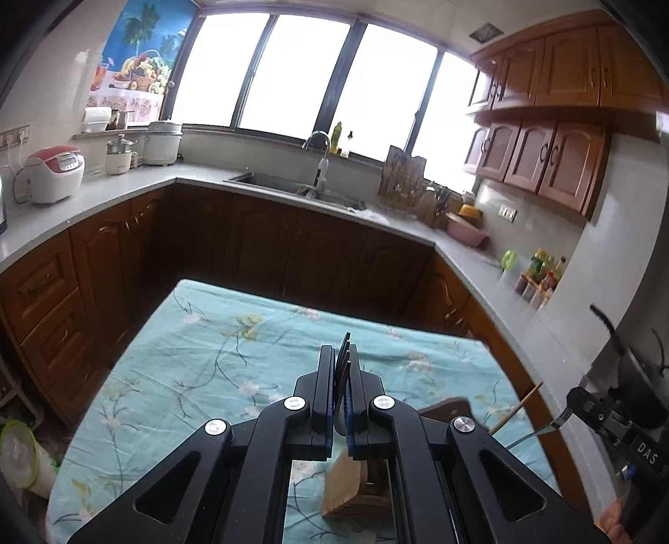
Q: What depth would a depth sensor at the camera report for the spot at (243,416) in centimeters?
A: 29.1 cm
Q: is the spot at (186,263) behind the teal floral tablecloth at (209,356) depth-wise
A: yep
Q: the spot at (254,141) or the spot at (252,340) nearer to camera
A: the spot at (252,340)
Q: Of the spot at (379,148) and the spot at (524,122), which is a longer way from the camera?
A: the spot at (379,148)
Q: How far back from the lens is the spot at (497,337) in centimeters?
A: 69.1 cm
Q: need distance the teal floral tablecloth at (209,356) to the spot at (186,263)
Answer in centimeters.
A: 118.2 cm
